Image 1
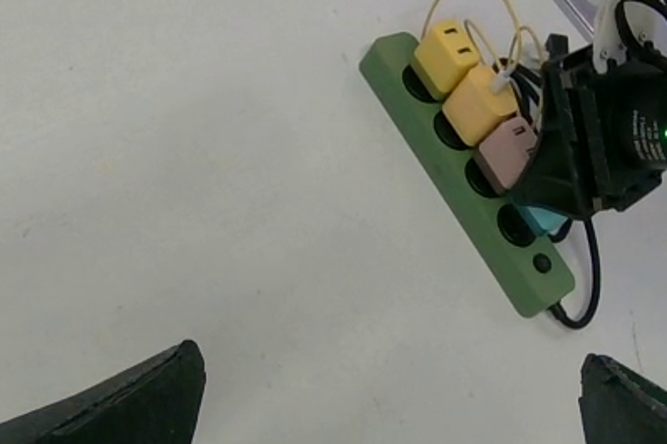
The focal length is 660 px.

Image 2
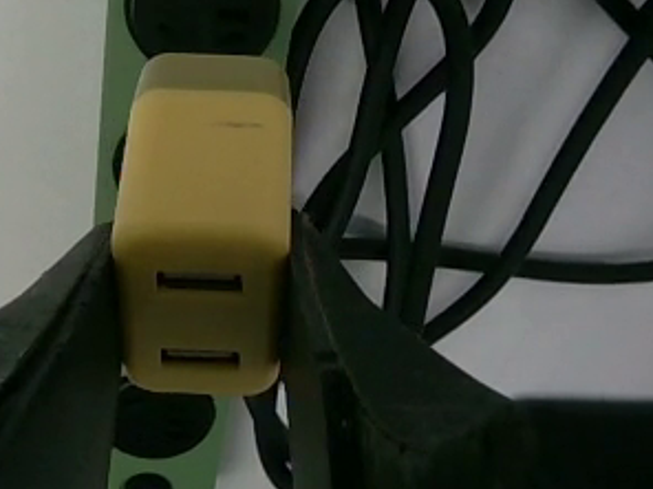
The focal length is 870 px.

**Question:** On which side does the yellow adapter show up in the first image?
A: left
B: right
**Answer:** B

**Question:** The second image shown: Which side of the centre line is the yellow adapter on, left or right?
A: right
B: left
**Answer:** B

